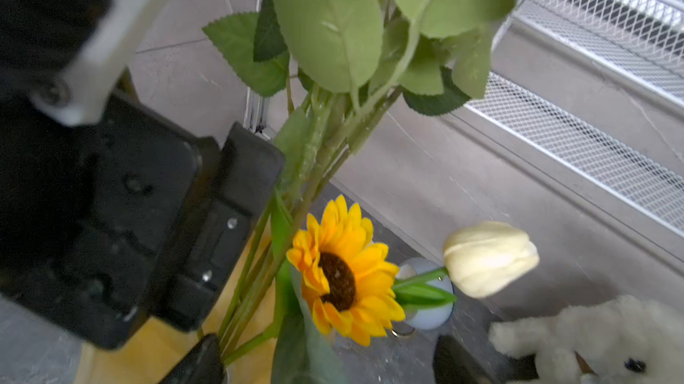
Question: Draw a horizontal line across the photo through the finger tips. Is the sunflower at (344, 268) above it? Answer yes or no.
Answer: Yes.

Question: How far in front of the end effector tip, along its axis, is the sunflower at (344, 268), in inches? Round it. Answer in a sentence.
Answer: For the fingertips to be even with the sunflower at (344, 268), the arm must advance 2 inches.

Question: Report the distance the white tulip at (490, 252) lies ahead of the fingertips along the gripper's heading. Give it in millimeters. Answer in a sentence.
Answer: In the pointing direction, the distance still to close between the jaws and the white tulip at (490, 252) is 63 millimeters.

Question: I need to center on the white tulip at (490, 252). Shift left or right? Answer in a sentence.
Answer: Relative to the gripper, the white tulip at (490, 252) is on the right.

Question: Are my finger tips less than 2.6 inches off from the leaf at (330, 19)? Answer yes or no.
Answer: no

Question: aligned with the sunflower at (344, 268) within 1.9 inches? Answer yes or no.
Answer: yes

